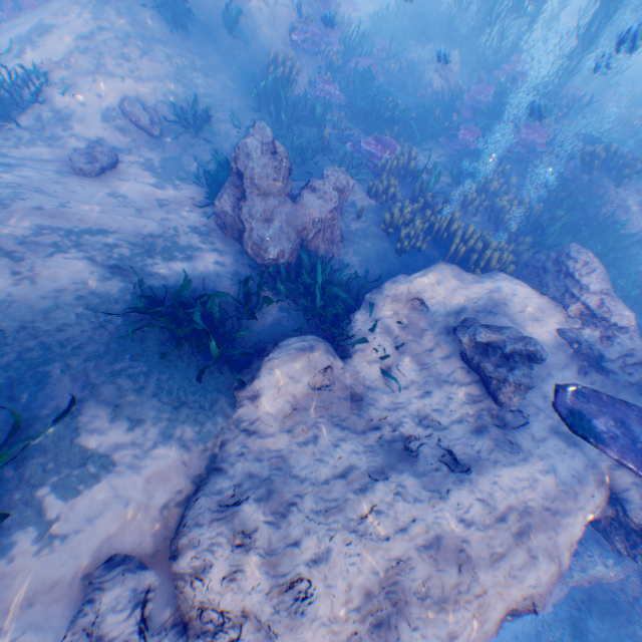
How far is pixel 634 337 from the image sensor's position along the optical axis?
6234 mm

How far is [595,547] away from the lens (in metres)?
6.58

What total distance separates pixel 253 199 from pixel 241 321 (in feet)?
8.25

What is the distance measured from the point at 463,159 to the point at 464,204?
1.76 m

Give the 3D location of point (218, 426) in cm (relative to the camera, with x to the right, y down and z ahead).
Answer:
(-153, 158, 478)

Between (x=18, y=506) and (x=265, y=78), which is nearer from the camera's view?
(x=18, y=506)

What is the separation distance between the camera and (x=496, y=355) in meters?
5.42

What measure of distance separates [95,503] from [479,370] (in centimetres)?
581

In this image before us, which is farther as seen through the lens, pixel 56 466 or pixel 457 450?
pixel 457 450

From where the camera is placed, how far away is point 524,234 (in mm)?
9312

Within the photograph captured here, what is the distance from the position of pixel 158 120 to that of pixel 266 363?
27.4 ft

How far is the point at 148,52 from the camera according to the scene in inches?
364

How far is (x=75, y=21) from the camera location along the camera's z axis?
29.2 feet

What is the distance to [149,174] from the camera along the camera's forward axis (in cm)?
833

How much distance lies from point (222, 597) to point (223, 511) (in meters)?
0.86

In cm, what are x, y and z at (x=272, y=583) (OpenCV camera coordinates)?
(-56, 299, 366)

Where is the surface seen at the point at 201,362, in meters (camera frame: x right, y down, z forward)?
(-1.94, 0.67, 5.18)

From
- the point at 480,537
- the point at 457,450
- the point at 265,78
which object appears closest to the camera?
the point at 480,537

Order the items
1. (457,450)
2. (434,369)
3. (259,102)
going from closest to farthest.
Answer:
(457,450) < (434,369) < (259,102)

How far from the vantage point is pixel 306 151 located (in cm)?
993

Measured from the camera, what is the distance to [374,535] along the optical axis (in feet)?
13.5

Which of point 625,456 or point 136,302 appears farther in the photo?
point 136,302

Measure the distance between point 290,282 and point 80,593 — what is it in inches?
208
